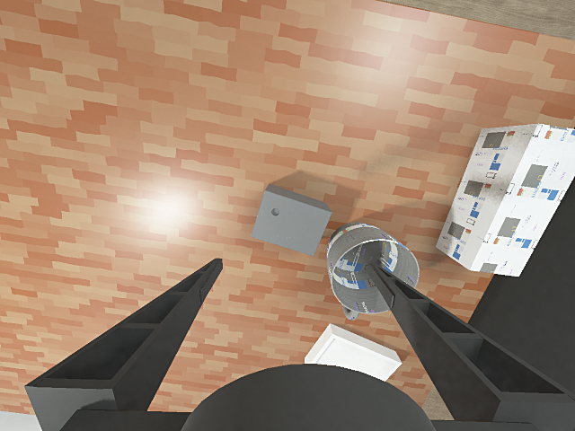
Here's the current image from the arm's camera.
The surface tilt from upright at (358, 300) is 3 degrees.
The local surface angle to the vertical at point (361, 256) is 90 degrees.
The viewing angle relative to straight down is 18 degrees.
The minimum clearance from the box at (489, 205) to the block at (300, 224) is 15.6 cm.
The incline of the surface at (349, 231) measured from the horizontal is 83 degrees.
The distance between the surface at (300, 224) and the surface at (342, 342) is 22.6 cm.
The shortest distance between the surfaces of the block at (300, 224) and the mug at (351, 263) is 1.6 cm.
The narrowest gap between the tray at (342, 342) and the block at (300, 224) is 14.3 cm.
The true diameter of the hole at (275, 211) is 0.9 cm.
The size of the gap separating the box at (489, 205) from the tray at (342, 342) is 17.8 cm.
